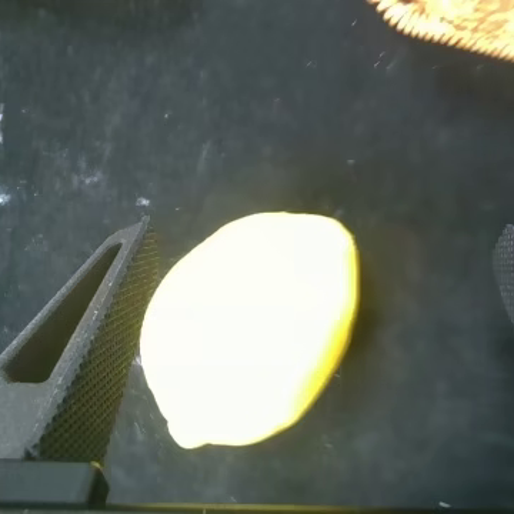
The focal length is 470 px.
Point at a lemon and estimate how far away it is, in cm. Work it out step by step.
Pixel: (254, 300)
Edges: (249, 216), (249, 443)
Apparent size = 443 - 216 = 227 px
True size ~ 7.3 cm
Depth = focal length * true size / apparent size = 470 * 7.3 / 227 = 15.1 cm
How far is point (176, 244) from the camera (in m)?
0.194
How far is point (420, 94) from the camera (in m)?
0.184
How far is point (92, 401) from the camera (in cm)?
8.7
